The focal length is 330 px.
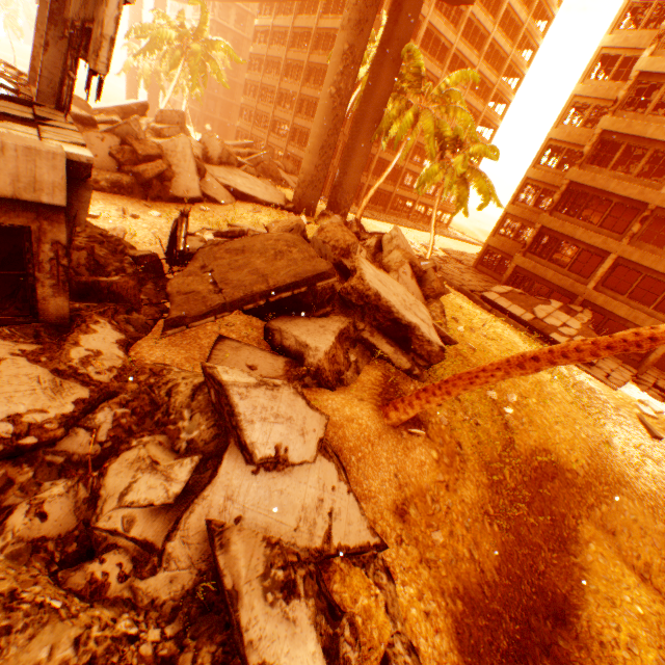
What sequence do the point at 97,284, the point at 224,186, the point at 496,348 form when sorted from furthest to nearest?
the point at 224,186 → the point at 496,348 → the point at 97,284

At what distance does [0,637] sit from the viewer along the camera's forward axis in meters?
2.38

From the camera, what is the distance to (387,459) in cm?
644

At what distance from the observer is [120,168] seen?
13961mm

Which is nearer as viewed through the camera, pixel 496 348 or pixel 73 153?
pixel 73 153

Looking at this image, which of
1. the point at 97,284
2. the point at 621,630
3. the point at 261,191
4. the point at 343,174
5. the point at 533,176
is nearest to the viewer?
the point at 97,284

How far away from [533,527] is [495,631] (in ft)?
12.6

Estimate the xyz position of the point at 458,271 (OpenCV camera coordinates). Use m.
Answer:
(10.62, -5.11, 27.97)

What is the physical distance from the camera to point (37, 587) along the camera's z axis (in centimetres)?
279

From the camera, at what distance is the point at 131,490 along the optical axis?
12.3 ft

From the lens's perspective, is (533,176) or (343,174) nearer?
(343,174)

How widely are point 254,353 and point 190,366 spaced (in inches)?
49.9

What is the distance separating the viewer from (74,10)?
5.86 metres

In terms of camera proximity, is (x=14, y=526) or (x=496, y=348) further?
(x=496, y=348)

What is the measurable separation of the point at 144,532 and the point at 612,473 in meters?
14.0

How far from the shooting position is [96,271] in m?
7.44

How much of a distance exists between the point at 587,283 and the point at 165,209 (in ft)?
80.9

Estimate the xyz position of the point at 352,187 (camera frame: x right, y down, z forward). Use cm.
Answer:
(140, -999, 2292)

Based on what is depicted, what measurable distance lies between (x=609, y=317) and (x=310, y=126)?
33.7 meters

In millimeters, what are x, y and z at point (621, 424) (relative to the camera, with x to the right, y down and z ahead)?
(12572, 3995, 14445)

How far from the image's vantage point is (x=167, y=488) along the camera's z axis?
3.77 meters

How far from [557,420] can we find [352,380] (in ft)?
29.3

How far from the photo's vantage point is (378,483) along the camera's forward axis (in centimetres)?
600
